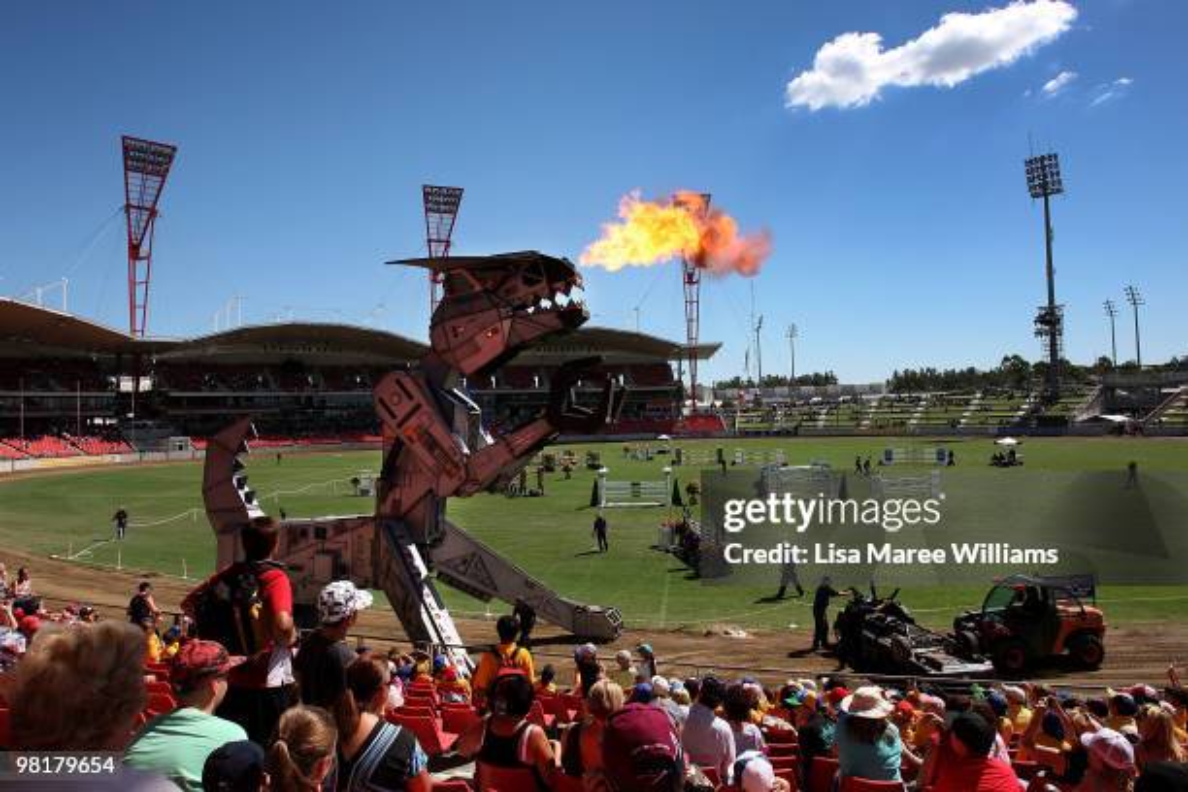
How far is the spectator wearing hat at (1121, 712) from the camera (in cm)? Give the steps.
Edges: (1122, 692), (1122, 731)
Actual size ≈ 35.0 cm
Size in pixels = 731 - 692 = 39 px
Focal length ≈ 870 px
Depth = focal length * actual size / size in pixels = 870 * 35.0 / 39 = 780.8 cm
